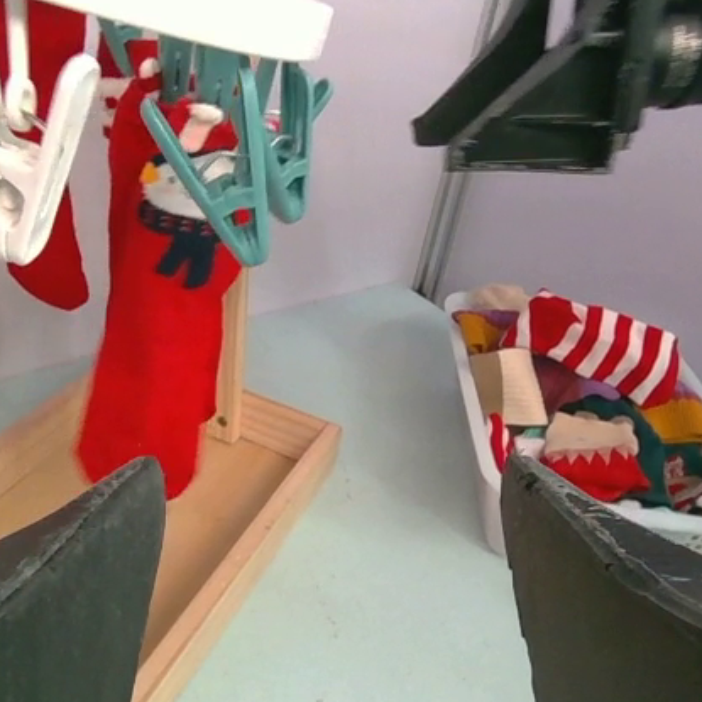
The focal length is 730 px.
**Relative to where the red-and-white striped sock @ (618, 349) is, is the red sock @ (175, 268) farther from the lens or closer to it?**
closer

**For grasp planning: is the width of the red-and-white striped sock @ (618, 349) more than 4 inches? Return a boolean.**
false

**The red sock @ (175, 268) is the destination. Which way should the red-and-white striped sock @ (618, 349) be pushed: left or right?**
left

